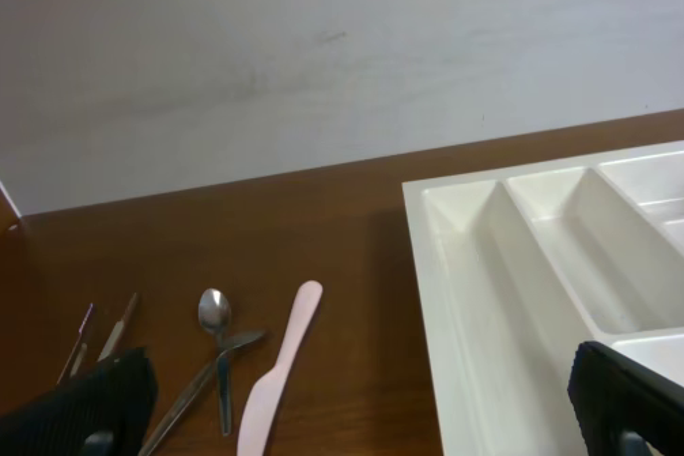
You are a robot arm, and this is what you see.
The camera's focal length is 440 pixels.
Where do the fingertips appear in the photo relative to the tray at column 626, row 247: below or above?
In the photo, the fingertips are below the tray at column 626, row 247.

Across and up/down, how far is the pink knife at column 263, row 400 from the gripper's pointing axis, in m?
Shift 0.070 metres left and 0.176 metres down.

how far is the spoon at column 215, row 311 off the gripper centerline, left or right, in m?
Best guess: 0.126 metres left.

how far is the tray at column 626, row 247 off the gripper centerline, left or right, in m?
Best guess: 0.203 metres right.

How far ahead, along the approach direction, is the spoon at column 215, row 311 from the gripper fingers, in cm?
22.3 centimetres along the approach axis.

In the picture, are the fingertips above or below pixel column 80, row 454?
The fingertips appear above pixel column 80, row 454 in the picture.

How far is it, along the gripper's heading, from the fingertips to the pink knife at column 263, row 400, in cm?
14.3 centimetres from the fingertips.

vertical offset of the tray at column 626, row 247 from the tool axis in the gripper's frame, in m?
The gripper should go 0.103 metres down.

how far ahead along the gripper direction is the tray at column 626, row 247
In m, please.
0.225 metres.

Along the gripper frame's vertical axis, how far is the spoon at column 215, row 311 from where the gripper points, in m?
Go 0.164 metres down.

